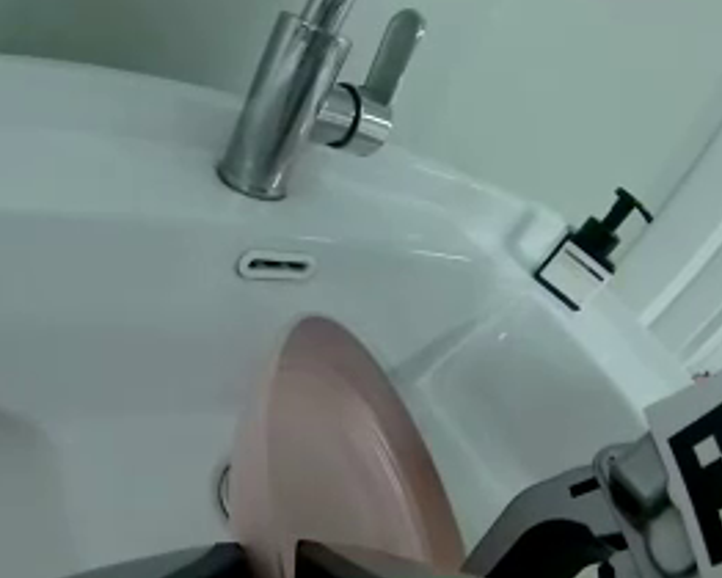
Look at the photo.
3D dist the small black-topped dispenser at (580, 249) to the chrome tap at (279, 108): 38 centimeters
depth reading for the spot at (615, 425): 37 centimeters
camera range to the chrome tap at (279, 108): 23 centimeters
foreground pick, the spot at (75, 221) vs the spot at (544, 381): The spot at (75, 221)
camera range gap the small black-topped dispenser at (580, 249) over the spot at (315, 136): 20 centimeters
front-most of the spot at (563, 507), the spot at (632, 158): The spot at (563, 507)
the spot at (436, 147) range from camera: 55 centimeters
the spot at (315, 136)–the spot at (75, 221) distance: 16 centimeters
